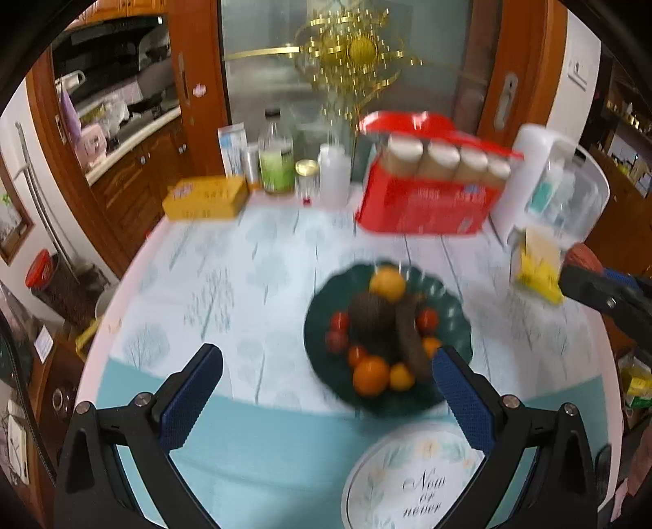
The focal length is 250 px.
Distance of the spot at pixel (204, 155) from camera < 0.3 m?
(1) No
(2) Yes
1
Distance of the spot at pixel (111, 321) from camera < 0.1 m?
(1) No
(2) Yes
1
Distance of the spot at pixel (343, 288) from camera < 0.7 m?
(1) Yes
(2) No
1
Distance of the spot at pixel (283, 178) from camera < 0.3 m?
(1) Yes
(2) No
2
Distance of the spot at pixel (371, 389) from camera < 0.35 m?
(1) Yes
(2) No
1
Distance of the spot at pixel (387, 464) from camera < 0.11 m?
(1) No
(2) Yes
1
